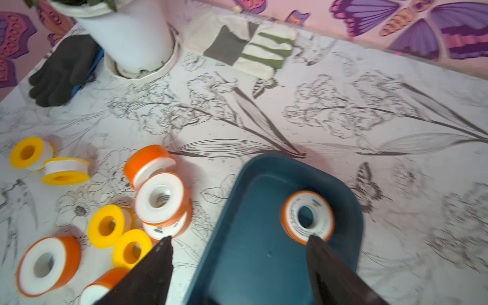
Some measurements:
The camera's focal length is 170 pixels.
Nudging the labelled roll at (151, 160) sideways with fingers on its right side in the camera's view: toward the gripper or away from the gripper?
Away from the gripper
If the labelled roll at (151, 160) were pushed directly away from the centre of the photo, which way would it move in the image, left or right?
Left
